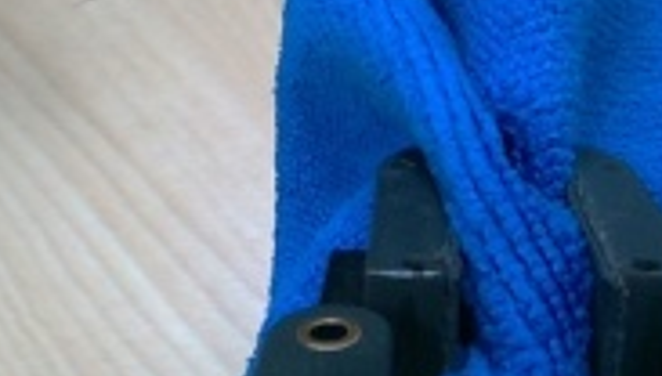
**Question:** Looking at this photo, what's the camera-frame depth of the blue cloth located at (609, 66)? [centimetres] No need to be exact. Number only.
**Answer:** 11

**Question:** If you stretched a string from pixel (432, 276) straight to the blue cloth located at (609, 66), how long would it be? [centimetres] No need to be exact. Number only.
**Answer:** 6

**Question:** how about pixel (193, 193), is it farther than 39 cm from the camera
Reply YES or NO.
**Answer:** NO

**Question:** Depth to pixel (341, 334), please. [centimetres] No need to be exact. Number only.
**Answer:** 7

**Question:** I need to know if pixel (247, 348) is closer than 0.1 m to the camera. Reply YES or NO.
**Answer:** NO

